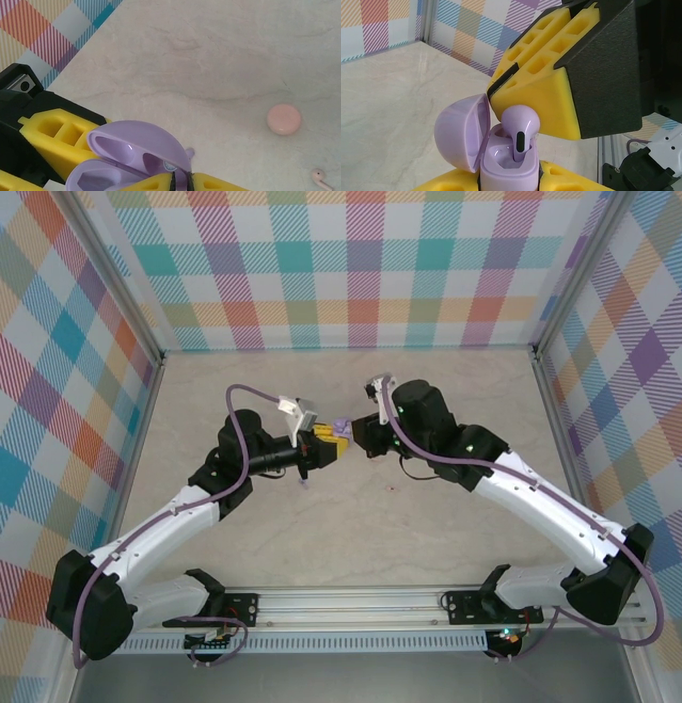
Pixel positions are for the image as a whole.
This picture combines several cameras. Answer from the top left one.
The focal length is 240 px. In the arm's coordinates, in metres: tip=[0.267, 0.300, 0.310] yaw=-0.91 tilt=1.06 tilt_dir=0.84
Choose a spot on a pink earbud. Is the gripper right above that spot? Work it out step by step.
Pink earbud: at (320, 179)
Where the gripper would land: (183, 187)
Offset right in the picture ~ 0.106 m
Offset up in the picture ~ 0.057 m
Picture right, in the arm's axes = (cos(yaw), sin(yaw)) = (cos(-0.91), sin(-0.91)) = (0.614, -0.790)
Picture up, in the arm's axes = (-sin(yaw), cos(yaw)) = (0.790, 0.614)
Move = offset right * picture right + offset up * picture up = 0.106 * (0.614, -0.790) + 0.057 * (0.790, 0.614) = (0.110, -0.049) m
New position = tip + move = (0.267, 0.300) + (0.110, -0.049) = (0.377, 0.251) m
Distance to move = sqrt(0.110**2 + (-0.049)**2) = 0.120 m
Lined up (within 0.02 m)? 0.120 >= 0.02, so no
